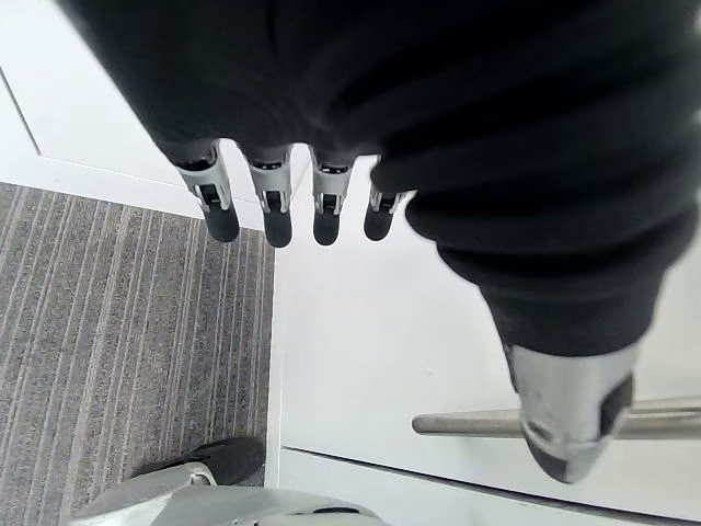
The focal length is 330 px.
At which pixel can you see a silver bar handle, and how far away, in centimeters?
[460,424], 14.8 centimeters

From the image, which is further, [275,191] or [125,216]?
[125,216]

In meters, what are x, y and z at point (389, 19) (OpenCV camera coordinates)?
(0.004, -0.033, 0.043)

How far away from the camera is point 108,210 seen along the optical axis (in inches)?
23.36

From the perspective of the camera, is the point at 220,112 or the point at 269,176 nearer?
the point at 220,112

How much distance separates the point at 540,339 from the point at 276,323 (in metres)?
0.598

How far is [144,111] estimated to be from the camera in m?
0.075

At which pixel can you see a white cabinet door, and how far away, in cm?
[362,328], 34.7 cm

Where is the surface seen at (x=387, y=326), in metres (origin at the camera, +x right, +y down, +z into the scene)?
(0.026, 0.049, 0.307)

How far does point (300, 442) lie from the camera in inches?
16.88

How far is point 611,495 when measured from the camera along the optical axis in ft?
0.399

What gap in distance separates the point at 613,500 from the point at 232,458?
0.550 m

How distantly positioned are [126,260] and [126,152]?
180mm

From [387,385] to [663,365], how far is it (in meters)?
0.202

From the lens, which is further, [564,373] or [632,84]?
[564,373]

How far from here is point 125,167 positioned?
0.547 metres

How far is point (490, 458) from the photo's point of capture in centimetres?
17.8

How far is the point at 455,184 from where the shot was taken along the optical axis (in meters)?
0.056

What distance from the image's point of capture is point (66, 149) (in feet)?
1.649
